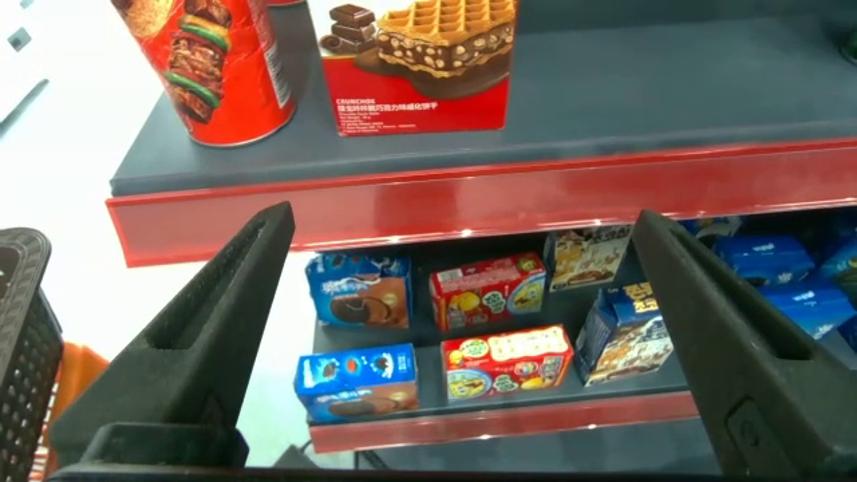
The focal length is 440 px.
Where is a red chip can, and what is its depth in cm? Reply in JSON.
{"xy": [214, 67], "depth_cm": 21.9}
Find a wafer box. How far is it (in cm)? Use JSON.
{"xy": [417, 60], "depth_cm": 21.5}
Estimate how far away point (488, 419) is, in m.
0.531
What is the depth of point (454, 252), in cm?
61.8
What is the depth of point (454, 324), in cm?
59.2
